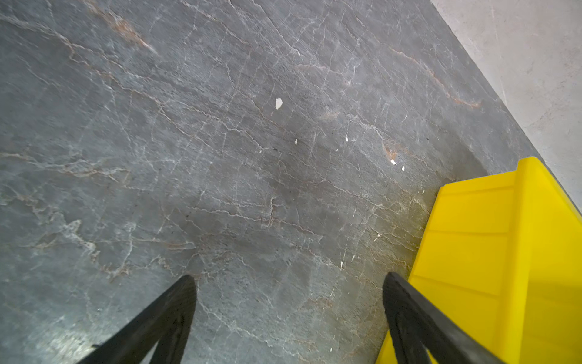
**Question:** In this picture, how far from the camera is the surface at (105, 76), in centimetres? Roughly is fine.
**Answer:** approx. 13 cm

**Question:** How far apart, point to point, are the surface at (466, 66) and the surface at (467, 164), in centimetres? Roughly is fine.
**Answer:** approx. 16 cm

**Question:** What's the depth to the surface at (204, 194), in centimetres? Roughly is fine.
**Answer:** approx. 14 cm

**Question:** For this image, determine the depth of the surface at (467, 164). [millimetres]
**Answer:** approx. 260 mm

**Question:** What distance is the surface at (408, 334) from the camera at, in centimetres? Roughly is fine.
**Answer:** approx. 8 cm

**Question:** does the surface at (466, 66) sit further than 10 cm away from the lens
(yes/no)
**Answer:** yes

